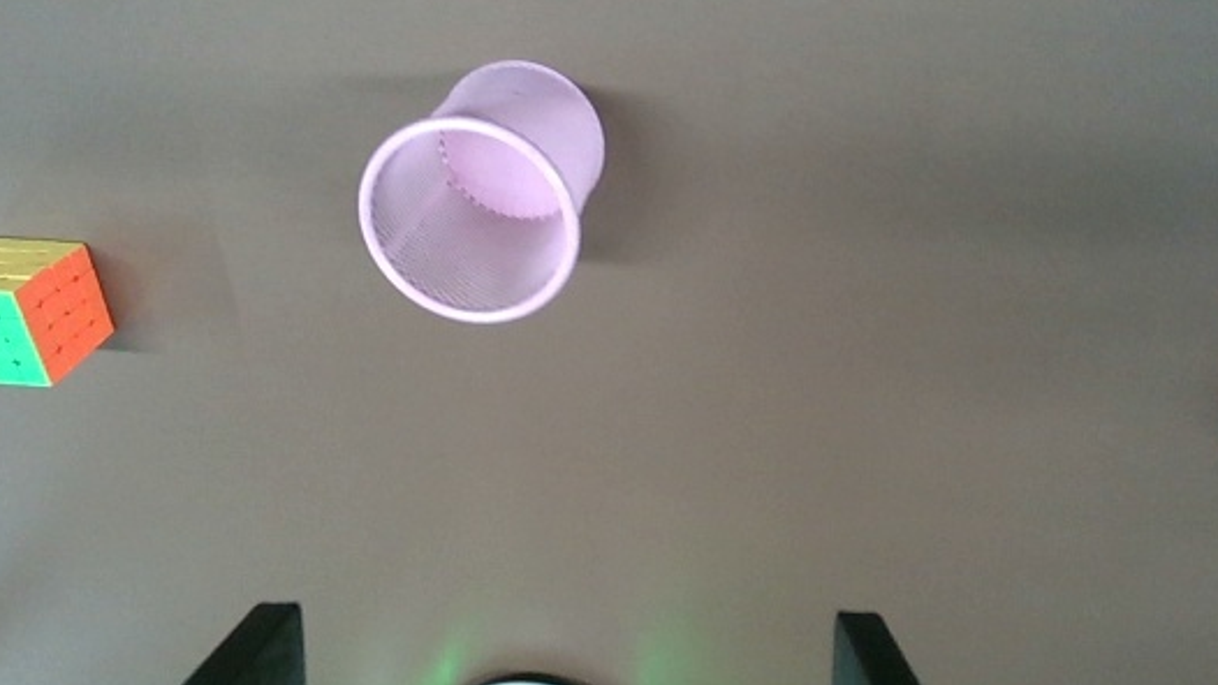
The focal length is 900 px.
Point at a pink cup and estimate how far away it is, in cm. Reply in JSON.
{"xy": [475, 190], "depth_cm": 45.3}
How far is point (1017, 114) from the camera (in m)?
0.406
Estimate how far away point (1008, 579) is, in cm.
54.9
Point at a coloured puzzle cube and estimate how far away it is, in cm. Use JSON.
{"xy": [12, 311], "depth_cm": 46.2}
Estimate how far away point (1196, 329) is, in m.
0.449
